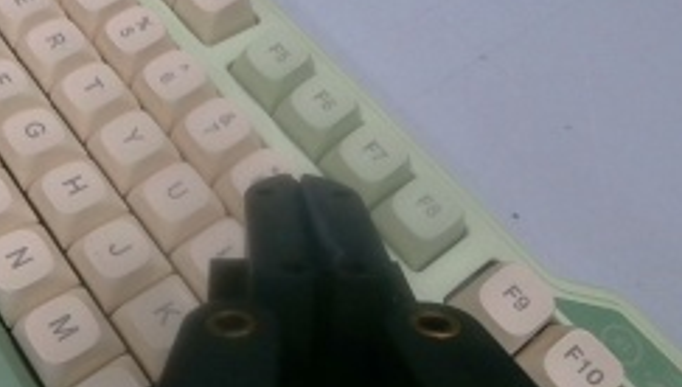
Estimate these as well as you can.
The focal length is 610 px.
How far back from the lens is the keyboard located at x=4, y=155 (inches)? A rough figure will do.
5
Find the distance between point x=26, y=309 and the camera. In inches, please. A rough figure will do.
5
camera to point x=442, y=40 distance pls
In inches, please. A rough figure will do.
10
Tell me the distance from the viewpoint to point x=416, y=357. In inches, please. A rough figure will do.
3
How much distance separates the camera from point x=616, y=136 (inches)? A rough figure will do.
10
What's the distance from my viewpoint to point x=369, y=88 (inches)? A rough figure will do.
9
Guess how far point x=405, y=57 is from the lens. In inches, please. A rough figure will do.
9
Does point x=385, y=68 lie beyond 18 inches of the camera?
Nope.
